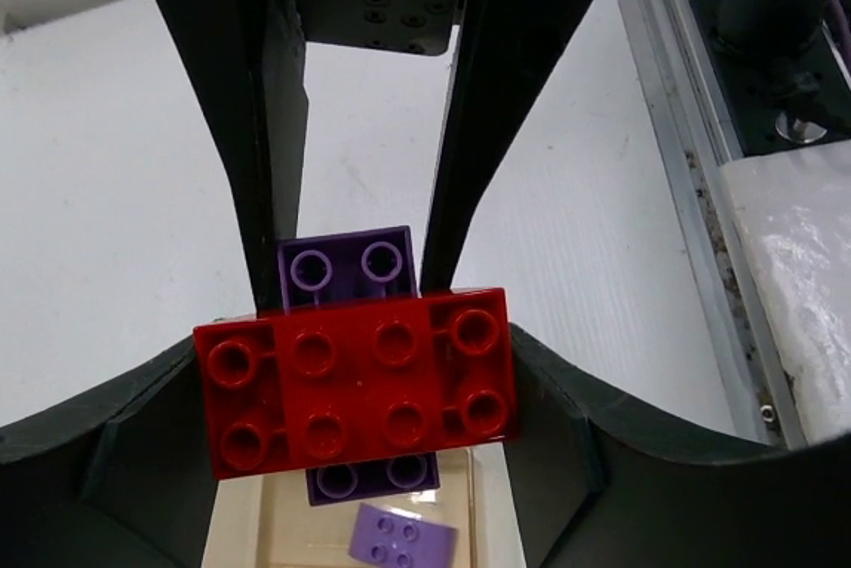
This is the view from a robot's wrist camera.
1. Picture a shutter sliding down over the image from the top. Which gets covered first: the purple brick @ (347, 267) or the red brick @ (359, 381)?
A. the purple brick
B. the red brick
A. the purple brick
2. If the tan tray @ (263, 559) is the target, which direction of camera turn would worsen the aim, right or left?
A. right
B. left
A. right
